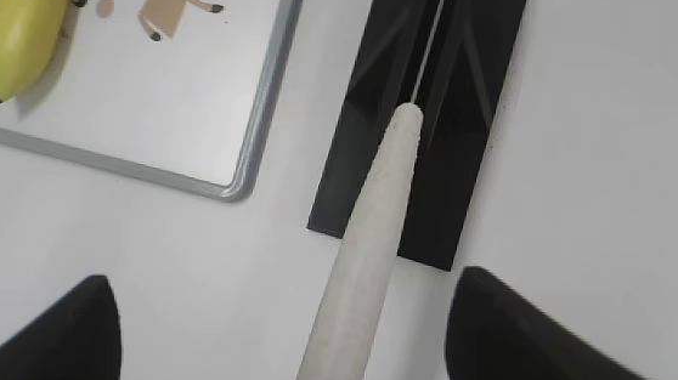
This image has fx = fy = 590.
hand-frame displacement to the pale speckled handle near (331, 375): right by 13 mm; down by 45 mm; forward by 35 mm
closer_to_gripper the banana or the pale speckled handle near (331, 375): the pale speckled handle
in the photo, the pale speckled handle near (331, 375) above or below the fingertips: below
